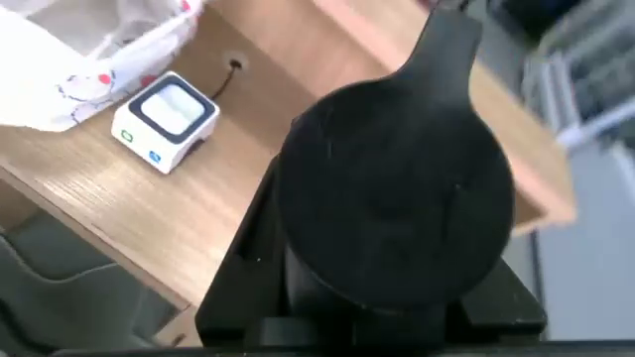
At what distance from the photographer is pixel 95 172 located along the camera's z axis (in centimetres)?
40.3

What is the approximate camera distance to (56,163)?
0.385 metres

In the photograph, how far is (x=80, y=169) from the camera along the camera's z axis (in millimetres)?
396

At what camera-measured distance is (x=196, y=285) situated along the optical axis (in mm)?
408

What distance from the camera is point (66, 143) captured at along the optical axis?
0.401 meters

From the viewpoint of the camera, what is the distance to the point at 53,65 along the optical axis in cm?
35.1

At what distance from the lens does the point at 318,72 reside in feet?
2.004

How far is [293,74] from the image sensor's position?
63.4 centimetres
